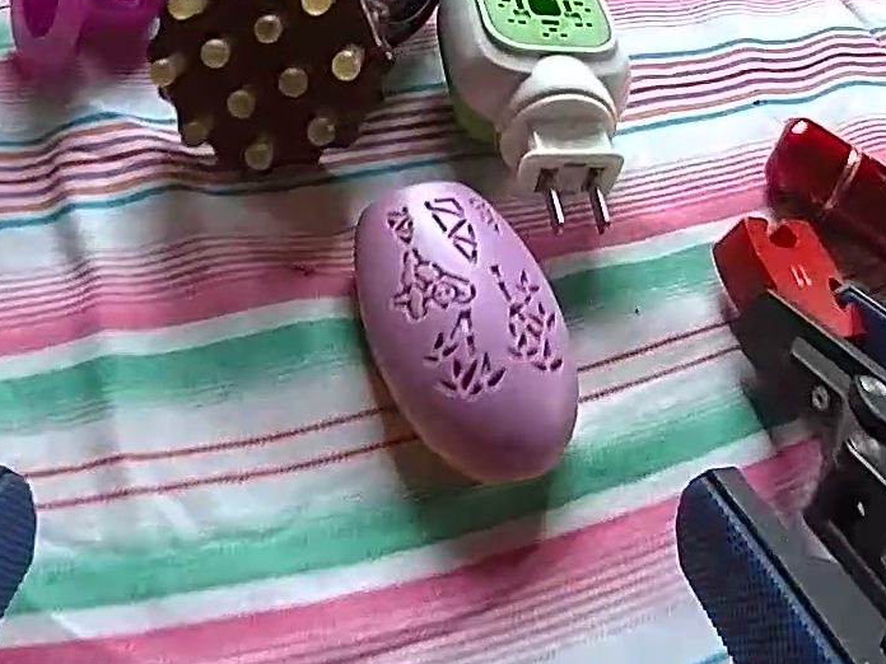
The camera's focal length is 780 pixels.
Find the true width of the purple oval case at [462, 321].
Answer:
roughly 4.1 centimetres
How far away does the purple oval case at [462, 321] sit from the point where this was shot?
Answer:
roughly 16.2 centimetres
